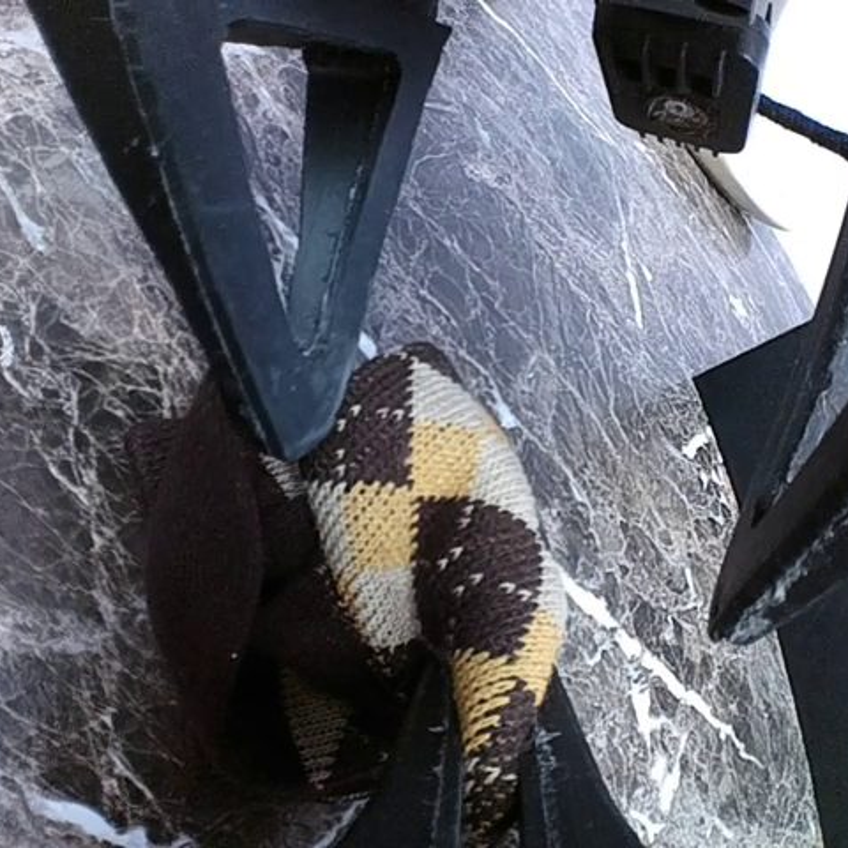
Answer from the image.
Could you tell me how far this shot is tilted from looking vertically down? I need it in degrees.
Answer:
roughly 42 degrees
